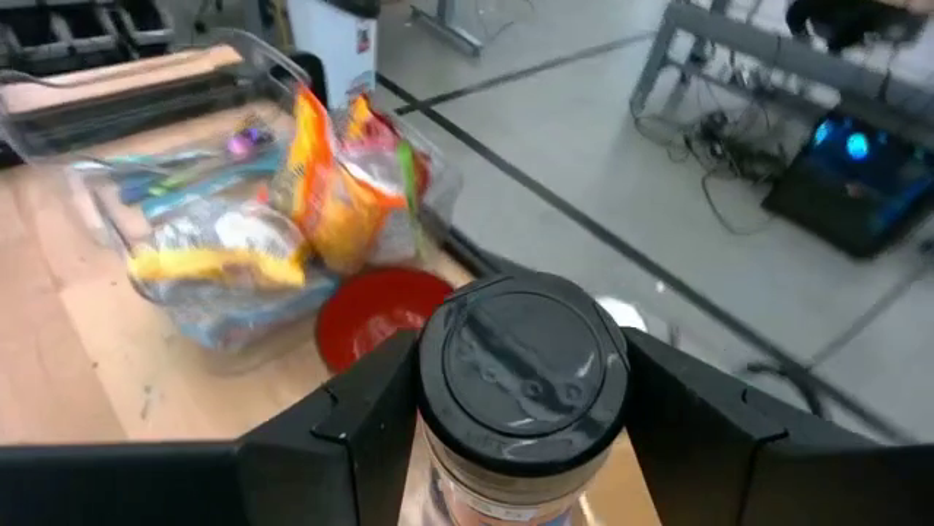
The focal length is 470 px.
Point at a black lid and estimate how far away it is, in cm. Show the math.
Location: (523, 366)
Edges: (421, 374), (628, 374)
Apparent size = 628 - 421 = 207 px
Actual size ≈ 3.9 cm
Distance from the camera = focal length · actual size / apparent size = 470 · 3.9 / 207 = 8.9 cm
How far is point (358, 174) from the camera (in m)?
0.333
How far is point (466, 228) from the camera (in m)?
1.764
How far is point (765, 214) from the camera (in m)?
2.050
